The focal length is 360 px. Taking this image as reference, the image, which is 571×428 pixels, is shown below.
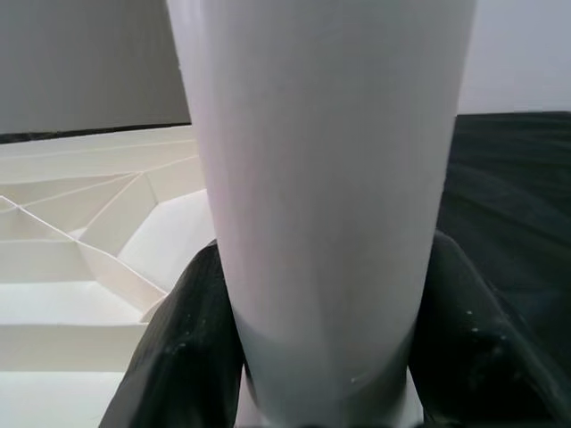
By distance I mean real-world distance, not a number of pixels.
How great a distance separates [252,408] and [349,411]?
0.021m

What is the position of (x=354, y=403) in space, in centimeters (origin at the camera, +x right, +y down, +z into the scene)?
(1.2, 3.4, 6.2)

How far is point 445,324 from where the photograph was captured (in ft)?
0.184

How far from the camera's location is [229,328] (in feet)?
0.202

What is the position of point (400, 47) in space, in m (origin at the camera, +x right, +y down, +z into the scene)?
(0.015, -0.022, 0.047)

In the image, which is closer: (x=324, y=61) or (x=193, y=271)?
(x=324, y=61)

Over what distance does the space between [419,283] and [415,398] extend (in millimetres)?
28

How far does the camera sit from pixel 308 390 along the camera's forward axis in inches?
2.42

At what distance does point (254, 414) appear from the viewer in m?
0.073

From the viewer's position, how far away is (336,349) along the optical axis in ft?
0.186

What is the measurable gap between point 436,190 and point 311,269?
2.3 cm

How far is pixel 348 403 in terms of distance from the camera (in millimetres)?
62

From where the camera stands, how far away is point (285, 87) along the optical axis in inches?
1.95

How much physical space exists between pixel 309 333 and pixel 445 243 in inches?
1.29

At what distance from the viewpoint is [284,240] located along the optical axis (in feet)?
0.169
